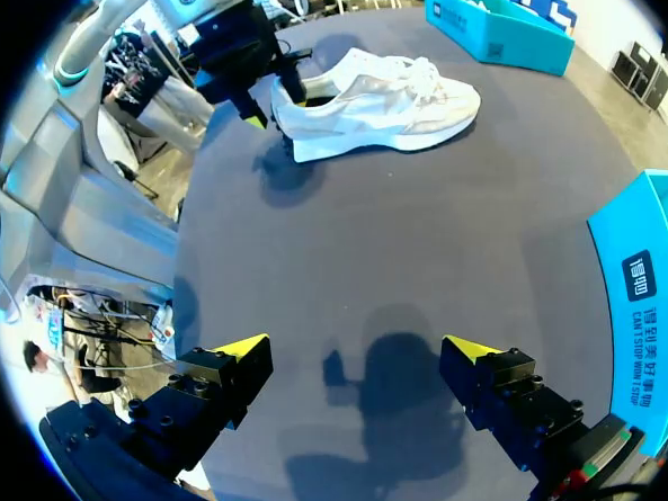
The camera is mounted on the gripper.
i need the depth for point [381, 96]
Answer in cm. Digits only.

22.3

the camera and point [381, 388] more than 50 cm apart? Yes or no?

No

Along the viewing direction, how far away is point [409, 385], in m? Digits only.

0.205

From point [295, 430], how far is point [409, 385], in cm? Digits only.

14.4

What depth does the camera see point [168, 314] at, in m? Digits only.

0.811

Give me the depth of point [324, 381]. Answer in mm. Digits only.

229

